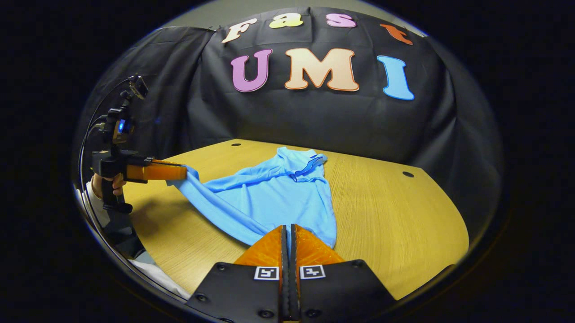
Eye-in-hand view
Question: Does the camera see the surface at (193,221) from a shorter distance than the surface at (394,198)? Yes or no?
Answer: yes

Question: Does the camera see the surface at (217,164) from a shorter distance than the surface at (339,132)? Yes or no?
Answer: yes

Question: Does the camera see the surface at (369,116) from a shorter distance than the surface at (349,153)? Yes or no?
Answer: yes

Question: camera to the surface at (205,108) distance pls
Roughly is fine.
Answer: Approximately 82 centimeters.

Question: Compute the norm of the vector from the surface at (394,198) to the surface at (369,116). Roughly is fine.
Answer: They're about 46 centimeters apart.

